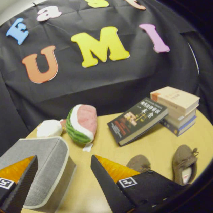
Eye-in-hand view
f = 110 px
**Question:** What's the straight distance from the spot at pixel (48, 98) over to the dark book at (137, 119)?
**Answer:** Best guess: 0.677 m.

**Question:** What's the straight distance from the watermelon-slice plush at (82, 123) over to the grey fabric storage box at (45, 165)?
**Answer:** Best guess: 0.288 m.

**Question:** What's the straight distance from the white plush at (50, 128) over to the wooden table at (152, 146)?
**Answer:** Best guess: 0.499 m.

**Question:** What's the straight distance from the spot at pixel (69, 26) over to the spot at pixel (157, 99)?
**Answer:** Best guess: 0.836 m.

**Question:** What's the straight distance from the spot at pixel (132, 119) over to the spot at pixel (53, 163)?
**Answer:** Best guess: 0.394 m.

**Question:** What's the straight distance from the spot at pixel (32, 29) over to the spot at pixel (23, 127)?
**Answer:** Best guess: 1.117 m.

